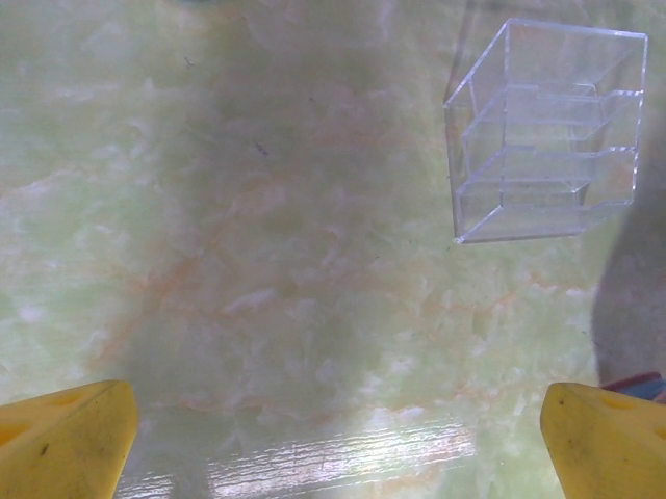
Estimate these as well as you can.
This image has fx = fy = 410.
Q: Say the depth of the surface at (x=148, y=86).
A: About 22.4cm from the camera.
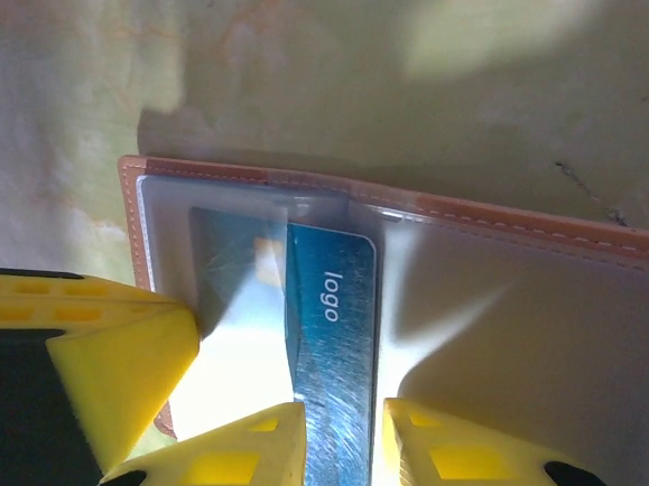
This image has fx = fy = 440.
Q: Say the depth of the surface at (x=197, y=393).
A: About 14.3cm from the camera.
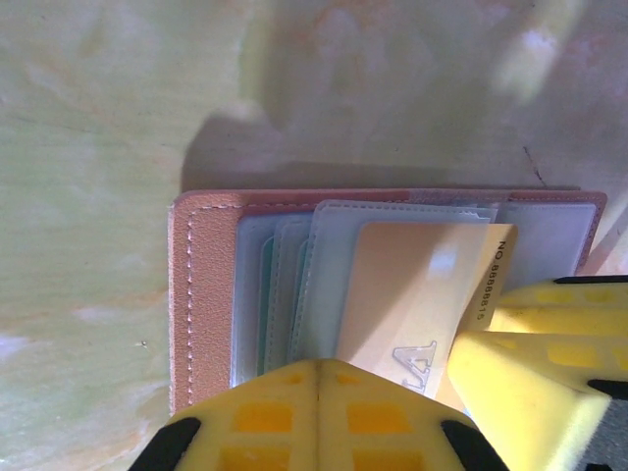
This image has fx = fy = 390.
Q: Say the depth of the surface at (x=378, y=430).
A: About 6.3cm from the camera.
